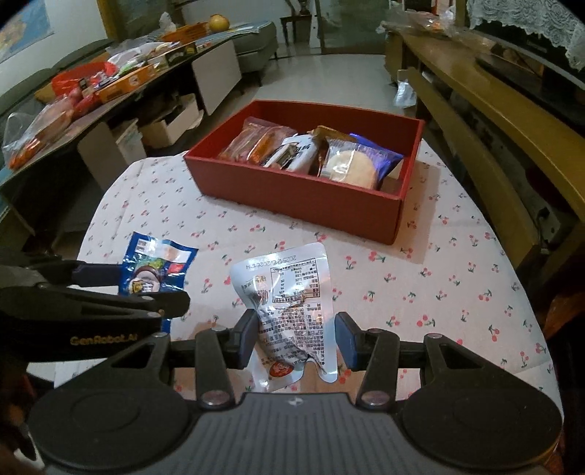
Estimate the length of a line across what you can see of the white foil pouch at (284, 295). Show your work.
Physical size ≈ 7.2 cm
Endpoints: (275, 252), (302, 372)
Size in the image = sqrt((302 - 275)^2 + (372 - 252)^2) = 123 px
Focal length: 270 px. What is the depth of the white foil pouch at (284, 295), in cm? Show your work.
Distance from the camera = focal length * physical size / size in the image = 270 * 7.2 / 123 = 15.8 cm
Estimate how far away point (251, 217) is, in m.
0.34
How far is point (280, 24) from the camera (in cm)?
245.1
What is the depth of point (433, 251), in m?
0.27
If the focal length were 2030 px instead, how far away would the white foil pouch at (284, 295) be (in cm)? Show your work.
Distance from the camera = focal length * physical size / size in the image = 2030 * 7.2 / 123 = 118.8 cm
